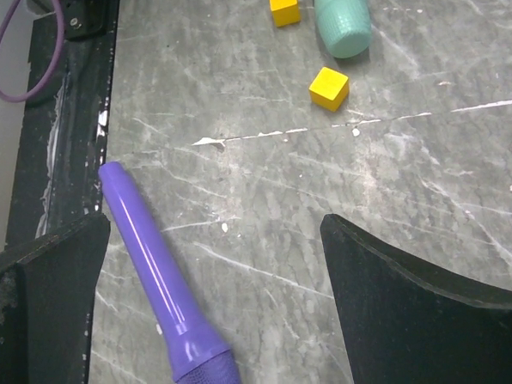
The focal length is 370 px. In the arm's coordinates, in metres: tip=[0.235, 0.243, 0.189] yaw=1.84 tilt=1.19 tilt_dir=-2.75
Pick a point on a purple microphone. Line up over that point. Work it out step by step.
Purple microphone: at (199, 353)
Spot straight below the gripper: (285, 259)
Gap right in the picture ≈ -0.060 m
Gap up in the picture ≈ -0.070 m
Picture right, in the arm's axes = (cos(yaw), sin(yaw)) = (cos(1.84), sin(1.84)) = (-0.266, 0.964)
Picture up, in the arm's axes = (-sin(yaw), cos(yaw)) = (-0.964, -0.266)
Move = gap right · picture right + gap up · picture up = -0.060 · (-0.266, 0.964) + (-0.070) · (-0.964, -0.266) = (0.083, -0.039) m
Target = tip + move = (0.235, 0.243) + (0.083, -0.039) = (0.318, 0.204) m
Distance to move = √(0.083² + (-0.039)²) = 0.092 m
Already lined up (within 0.02 m)? 0.092 ≥ 0.02, so no
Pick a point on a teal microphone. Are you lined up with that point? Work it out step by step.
Teal microphone: at (341, 5)
Spot straight below the gripper: (285, 259)
Gap right in the picture ≈ 0.065 m
Gap up in the picture ≈ 0.204 m
Picture right, in the arm's axes = (cos(yaw), sin(yaw)) = (cos(1.84), sin(1.84)) = (-0.266, 0.964)
Picture up, in the arm's axes = (-sin(yaw), cos(yaw)) = (-0.964, -0.266)
Move = gap right · picture right + gap up · picture up = 0.065 · (-0.266, 0.964) + 0.204 · (-0.964, -0.266) = (-0.214, 0.008) m
Target = tip + move = (0.235, 0.243) + (-0.214, 0.008) = (0.021, 0.251) m
Distance to move = √((-0.214)² + 0.008²) = 0.214 m
Lined up (within 0.02 m)? 0.214 ≥ 0.02, so no
